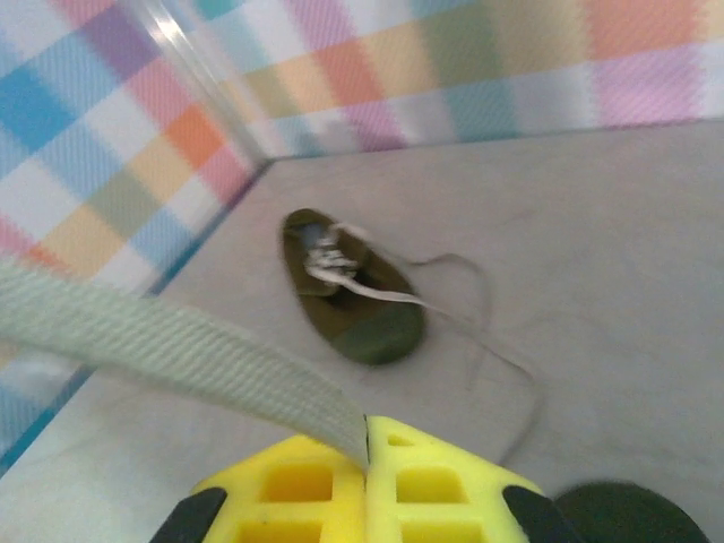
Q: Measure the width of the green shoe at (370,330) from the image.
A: 9 centimeters
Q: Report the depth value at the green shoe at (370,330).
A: 39 centimeters
